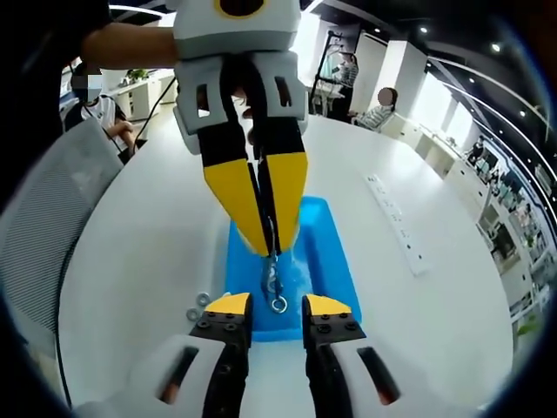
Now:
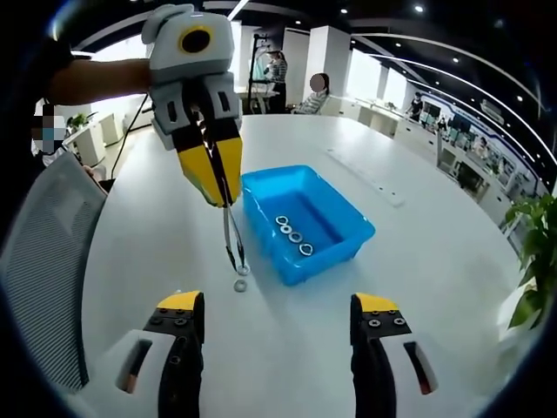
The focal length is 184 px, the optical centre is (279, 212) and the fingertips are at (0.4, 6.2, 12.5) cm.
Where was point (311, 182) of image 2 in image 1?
[322, 221]
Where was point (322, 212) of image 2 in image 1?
[321, 264]
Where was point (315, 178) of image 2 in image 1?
[328, 217]
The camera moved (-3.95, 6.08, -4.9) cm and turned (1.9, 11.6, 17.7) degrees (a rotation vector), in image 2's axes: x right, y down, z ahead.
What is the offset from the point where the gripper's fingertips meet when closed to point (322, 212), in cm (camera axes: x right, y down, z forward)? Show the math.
In image 1: (321, 264)
Lens distortion: small
Without the rotation = (321, 264) rotated by (-1.9, -11.6, -17.7) degrees = (298, 259)
Disparity in y = 259 - 212 = 47 px
Pixels from centre = 259 - 212 = 47 px
Depth = (focal length * move down - pixels from centre * move ahead) / disparity = (184 * 6.08 - 47 * (-4.9)) / 47 = (1118.72 - (-230.3)) / 47 = 1349.02 / 47 = 28.7 cm
Right of the camera = (x - centre x) * depth / focal length = (322 - 279) * 28.7 / 184 = 6.7 cm
Down from the camera = (y - centre y) * depth / focal length = (212 - 212) * 28.7 / 184 = 0.0 cm
Offset = (right, down, depth) - fingertips = (6.7, 0.0, 28.7) - (0.4, 6.2, 12.5) = (6.3, -6.2, 16.2) cm
Between the fingers? no
